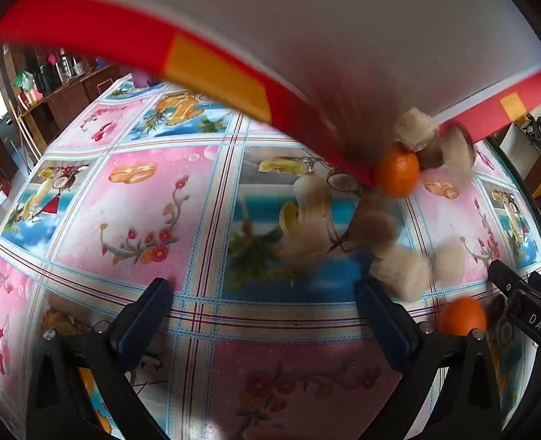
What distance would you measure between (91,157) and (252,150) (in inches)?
7.50

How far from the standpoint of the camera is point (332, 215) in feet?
0.46

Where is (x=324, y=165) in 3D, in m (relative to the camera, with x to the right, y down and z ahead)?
(0.044, -0.043, 0.169)

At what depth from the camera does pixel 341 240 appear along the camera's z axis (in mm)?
131

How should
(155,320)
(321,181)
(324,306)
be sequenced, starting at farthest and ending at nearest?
1. (321,181)
2. (324,306)
3. (155,320)

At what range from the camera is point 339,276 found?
0.12 metres

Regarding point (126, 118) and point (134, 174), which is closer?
point (134, 174)

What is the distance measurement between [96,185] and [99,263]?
8.8 cm

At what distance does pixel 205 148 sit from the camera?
178mm

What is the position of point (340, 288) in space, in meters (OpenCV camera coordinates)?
(0.039, 0.037, 0.113)

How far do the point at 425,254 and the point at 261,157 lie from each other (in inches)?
5.73

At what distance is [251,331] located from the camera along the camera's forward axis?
0.10 metres

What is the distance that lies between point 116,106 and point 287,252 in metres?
0.36

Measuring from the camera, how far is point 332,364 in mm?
89

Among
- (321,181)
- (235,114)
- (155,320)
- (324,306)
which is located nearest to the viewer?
(155,320)

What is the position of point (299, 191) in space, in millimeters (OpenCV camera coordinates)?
(20, -20, 152)

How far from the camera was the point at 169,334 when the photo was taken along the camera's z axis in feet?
0.31

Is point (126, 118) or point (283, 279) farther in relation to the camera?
point (126, 118)

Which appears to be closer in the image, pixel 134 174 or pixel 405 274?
pixel 405 274

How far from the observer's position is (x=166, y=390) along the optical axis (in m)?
0.08

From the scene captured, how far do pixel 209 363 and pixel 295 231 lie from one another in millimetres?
89

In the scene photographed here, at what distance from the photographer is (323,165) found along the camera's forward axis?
169 millimetres

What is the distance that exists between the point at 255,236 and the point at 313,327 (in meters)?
0.06
